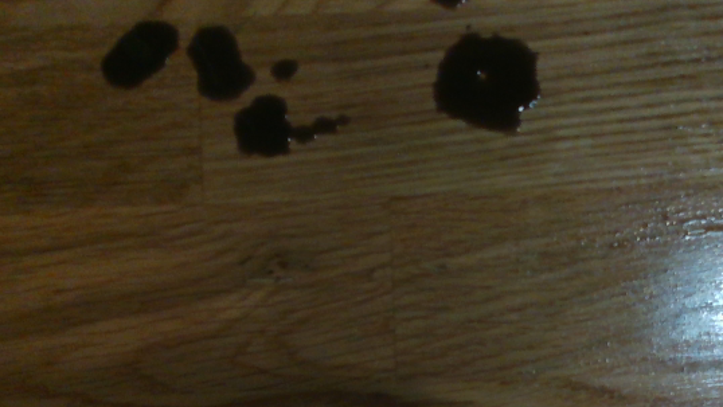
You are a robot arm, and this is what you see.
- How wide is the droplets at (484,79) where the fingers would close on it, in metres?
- Around 0.028 metres, I'd say.
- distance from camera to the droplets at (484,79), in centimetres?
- About 22.5 centimetres from the camera.
